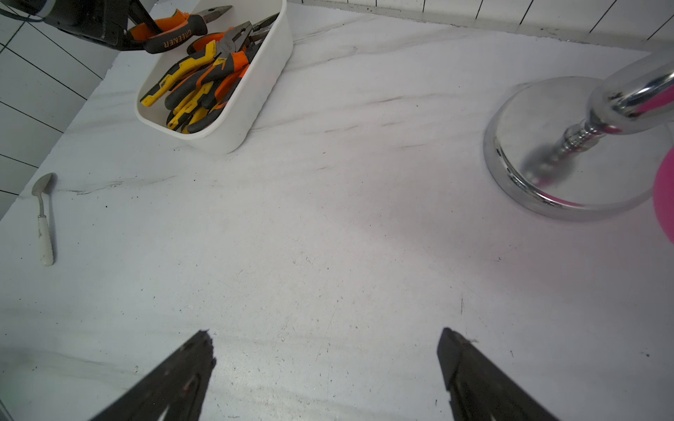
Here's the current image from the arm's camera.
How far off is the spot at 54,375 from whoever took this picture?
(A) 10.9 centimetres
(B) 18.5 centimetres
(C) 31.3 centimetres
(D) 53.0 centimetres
C
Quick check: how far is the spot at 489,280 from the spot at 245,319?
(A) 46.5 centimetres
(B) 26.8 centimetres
B
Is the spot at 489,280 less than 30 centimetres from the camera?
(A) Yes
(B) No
A
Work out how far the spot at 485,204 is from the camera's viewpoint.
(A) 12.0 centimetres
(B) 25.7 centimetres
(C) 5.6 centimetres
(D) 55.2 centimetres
B
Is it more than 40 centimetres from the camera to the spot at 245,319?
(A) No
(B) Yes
A
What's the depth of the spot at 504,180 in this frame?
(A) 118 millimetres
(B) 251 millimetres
B
